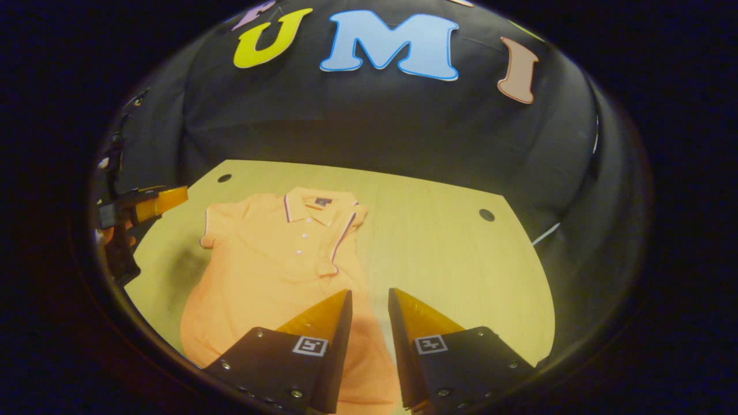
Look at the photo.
Locate the tabletop with one point.
(450, 253)
Tell me the distance from the camera to the spot at pixel (494, 211). (in centimeters)
48.7 cm
